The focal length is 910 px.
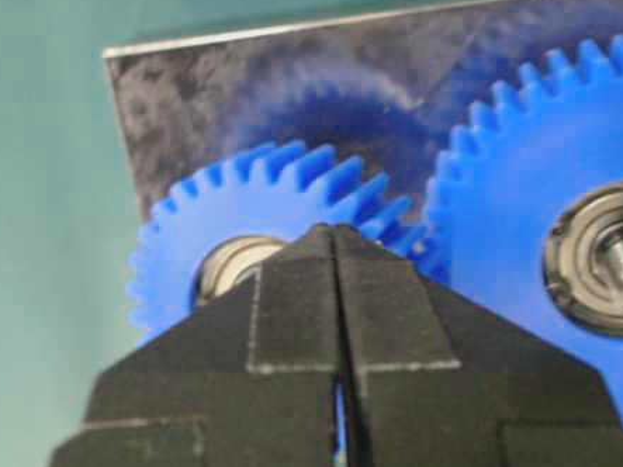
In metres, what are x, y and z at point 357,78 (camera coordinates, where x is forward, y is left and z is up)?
(0.210, -0.011, 0.036)

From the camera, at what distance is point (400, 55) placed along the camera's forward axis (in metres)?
0.208

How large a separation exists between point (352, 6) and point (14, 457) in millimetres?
177

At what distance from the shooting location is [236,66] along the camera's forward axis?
213 millimetres

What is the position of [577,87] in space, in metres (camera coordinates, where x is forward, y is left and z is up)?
(0.168, -0.049, 0.027)

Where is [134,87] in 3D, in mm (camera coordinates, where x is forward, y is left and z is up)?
(217, 42, 35)

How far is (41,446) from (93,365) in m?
0.037

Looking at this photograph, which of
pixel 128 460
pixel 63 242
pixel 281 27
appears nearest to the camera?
pixel 128 460

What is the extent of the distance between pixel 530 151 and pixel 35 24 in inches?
5.15

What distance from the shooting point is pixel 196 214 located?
18.3 cm

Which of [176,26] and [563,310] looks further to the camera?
[176,26]

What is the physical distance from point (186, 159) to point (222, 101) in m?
0.017

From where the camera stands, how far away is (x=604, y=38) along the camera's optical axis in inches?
7.95

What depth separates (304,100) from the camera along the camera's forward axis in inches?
8.41

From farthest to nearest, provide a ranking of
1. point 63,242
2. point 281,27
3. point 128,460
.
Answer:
point 63,242 > point 281,27 > point 128,460

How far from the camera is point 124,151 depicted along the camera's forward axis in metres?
0.223

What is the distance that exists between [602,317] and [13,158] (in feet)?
0.515

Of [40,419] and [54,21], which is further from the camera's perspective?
[40,419]

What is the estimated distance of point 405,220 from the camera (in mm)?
221

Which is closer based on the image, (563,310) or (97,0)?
(563,310)

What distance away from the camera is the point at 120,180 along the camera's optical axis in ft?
0.805

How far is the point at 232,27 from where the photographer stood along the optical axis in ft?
0.719
